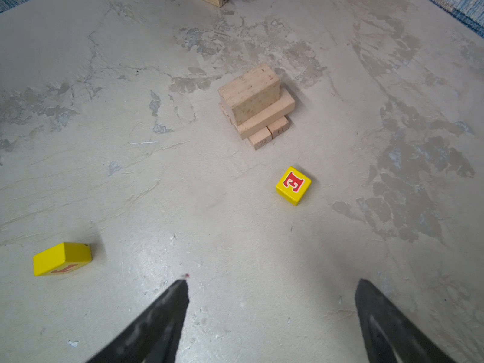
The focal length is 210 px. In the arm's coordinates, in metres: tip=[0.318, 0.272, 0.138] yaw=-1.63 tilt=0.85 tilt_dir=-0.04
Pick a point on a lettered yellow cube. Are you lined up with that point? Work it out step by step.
Lettered yellow cube: pixel (294, 183)
Spot straight below the gripper: (271, 279)
Offset right in the image ≈ 0.025 m
Offset up in the image ≈ 0.089 m
Image right, in the arm's axes = (cos(yaw), sin(yaw)) = (cos(-1.63), sin(-1.63)) = (-0.059, -0.998)
Image up, in the arm's axes = (-sin(yaw), cos(yaw)) = (0.998, -0.059)
Move = offset right * image right + offset up * image up = 0.025 * (-0.059, -0.998) + 0.089 * (0.998, -0.059) = (0.087, -0.030) m
New position = tip + move = (0.318, 0.272) + (0.087, -0.030) = (0.405, 0.242) m
Distance to move = sqrt(0.087^2 + (-0.030)^2) = 0.092 m
Lined up (within 0.02 m)? 0.092 >= 0.02, so no
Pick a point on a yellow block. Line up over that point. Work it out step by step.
Yellow block: pixel (67, 256)
Spot straight below the gripper: (271, 279)
Offset right in the image ≈ -0.193 m
Offset up in the image ≈ 0.021 m
Image right, in the arm's axes = (cos(yaw), sin(yaw)) = (cos(-1.63), sin(-1.63)) = (-0.059, -0.998)
Image up, in the arm's axes = (-sin(yaw), cos(yaw)) = (0.998, -0.059)
Move = offset right * image right + offset up * image up = -0.193 * (-0.059, -0.998) + 0.021 * (0.998, -0.059) = (0.032, 0.191) m
New position = tip + move = (0.318, 0.272) + (0.032, 0.191) = (0.350, 0.463) m
Distance to move = sqrt(0.032^2 + 0.191^2) = 0.194 m
Lined up before the move (within 0.02 m)? 0.194 >= 0.02, so no
